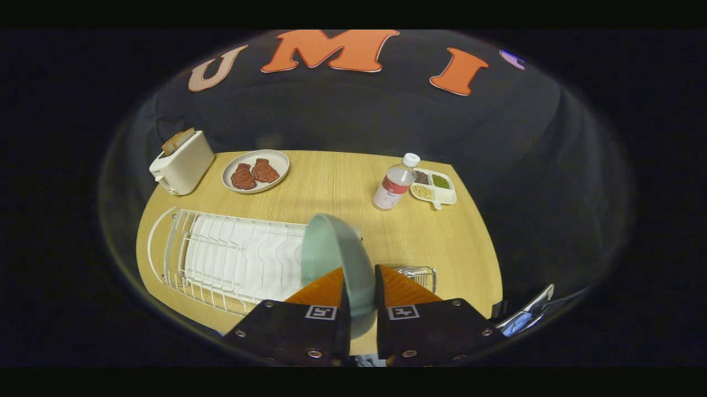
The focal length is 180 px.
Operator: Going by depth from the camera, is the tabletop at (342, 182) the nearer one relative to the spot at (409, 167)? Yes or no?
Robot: No.
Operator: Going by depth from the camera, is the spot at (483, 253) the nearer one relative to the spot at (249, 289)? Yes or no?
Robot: No.
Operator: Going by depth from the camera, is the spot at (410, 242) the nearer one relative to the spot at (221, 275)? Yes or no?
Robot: No.
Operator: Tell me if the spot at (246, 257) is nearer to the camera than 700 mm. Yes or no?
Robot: Yes.
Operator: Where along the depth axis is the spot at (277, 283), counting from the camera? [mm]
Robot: 289 mm.
